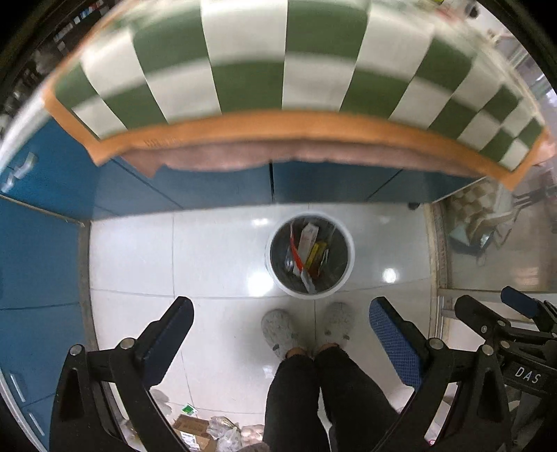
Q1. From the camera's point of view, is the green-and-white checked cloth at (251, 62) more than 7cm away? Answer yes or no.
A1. Yes.

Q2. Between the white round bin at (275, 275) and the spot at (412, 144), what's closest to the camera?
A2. spot at (412, 144)

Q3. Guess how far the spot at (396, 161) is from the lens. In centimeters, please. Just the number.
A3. 33

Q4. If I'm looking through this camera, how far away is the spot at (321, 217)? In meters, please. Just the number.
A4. 0.61

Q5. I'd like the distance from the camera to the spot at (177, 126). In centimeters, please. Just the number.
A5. 23

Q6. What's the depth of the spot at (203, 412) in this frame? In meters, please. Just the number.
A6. 0.74

